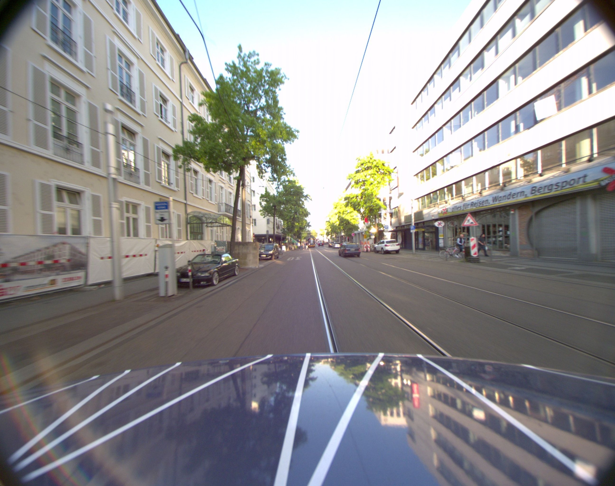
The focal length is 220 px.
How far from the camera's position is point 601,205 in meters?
10.8

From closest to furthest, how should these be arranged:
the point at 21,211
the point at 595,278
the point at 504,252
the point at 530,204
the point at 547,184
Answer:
1. the point at 21,211
2. the point at 595,278
3. the point at 547,184
4. the point at 530,204
5. the point at 504,252

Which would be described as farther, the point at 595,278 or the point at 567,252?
the point at 567,252

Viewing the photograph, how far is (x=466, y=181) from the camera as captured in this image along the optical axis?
63.8 ft

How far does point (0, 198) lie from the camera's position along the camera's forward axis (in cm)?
640

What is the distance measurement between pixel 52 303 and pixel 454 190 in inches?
1051

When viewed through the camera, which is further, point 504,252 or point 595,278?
point 504,252

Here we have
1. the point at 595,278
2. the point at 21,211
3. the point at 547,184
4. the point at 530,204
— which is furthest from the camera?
the point at 530,204

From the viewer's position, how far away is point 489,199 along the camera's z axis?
16255 millimetres

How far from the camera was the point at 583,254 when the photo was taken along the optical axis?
11202 millimetres

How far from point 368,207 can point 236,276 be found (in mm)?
23399

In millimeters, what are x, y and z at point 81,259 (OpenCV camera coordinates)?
(-8244, 512, 7818)

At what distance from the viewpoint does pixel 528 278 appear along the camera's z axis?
28.3 ft

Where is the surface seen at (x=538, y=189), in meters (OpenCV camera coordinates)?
(13.57, -3.30, 12.75)

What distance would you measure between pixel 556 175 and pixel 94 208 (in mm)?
22991

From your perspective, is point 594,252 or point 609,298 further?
point 594,252

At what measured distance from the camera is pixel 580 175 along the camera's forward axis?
10.8 metres

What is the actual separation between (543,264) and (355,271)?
10238 mm

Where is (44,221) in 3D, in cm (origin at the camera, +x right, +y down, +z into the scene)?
(-911, -83, 743)

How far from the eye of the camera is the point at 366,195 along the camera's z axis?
31343 millimetres

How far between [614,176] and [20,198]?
903 inches

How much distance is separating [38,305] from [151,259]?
485 centimetres

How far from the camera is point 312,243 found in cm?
7606
